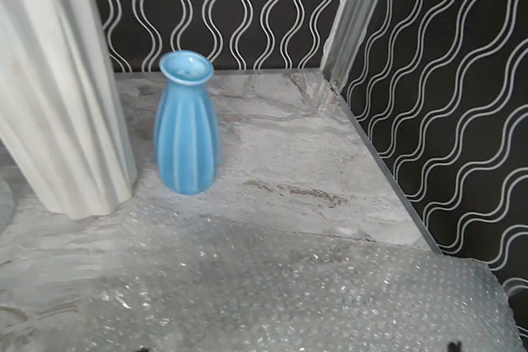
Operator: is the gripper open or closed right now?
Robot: Can't say for sure, only small dark tips show at the bottom edge, though they look spread apart as if open.
Operator: The small glossy blue vase near (x=185, y=137) — how long is it (metres)? Number only.
Robot: 0.122
Operator: Give your best guess for how wide the small glossy blue vase near (x=185, y=137) is. In metres, please. Number only.
Robot: 0.051
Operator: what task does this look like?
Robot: Probably wrapping or unwrapping a vase with the bubble wrap, but one frame doesn't confirm it.
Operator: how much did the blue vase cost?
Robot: The photo doesn't show a price, so I can't tell.
